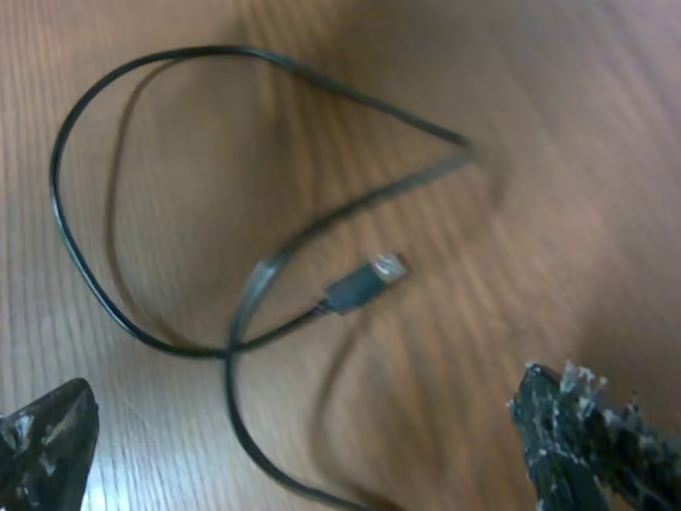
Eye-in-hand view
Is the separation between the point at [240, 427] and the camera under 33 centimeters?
Yes.
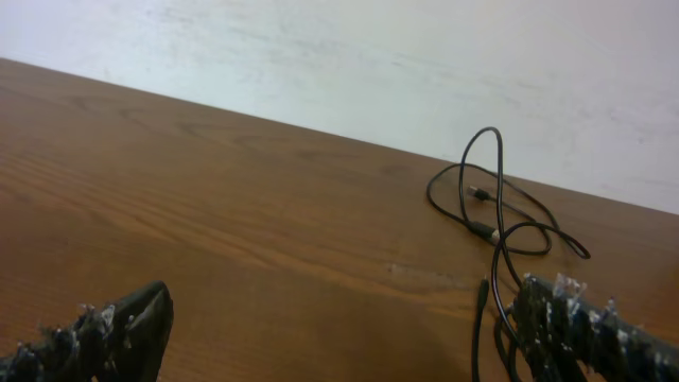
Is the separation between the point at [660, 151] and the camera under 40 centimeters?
No.
